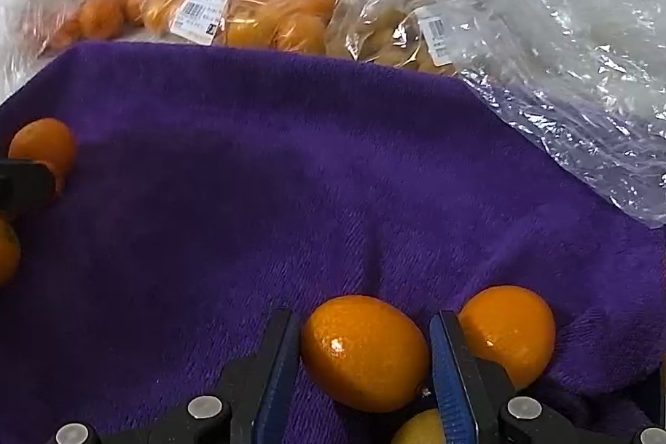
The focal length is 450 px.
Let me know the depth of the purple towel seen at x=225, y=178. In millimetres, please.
Depth: 196 mm.
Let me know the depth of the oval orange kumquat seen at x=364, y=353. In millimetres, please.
Depth: 108 mm.
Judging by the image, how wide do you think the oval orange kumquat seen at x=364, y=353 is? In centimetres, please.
Approximately 3.5 cm.
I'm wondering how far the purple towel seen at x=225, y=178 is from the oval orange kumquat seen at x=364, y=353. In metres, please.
About 0.119 m.
